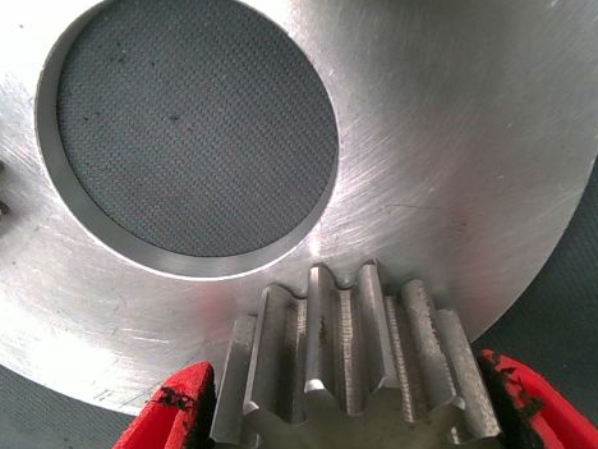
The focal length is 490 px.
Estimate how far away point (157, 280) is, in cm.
9.4
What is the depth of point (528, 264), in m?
0.092
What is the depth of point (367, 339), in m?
0.080
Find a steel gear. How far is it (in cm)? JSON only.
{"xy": [355, 429], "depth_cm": 7.2}
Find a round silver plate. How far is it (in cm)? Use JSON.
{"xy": [469, 83], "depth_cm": 7.4}
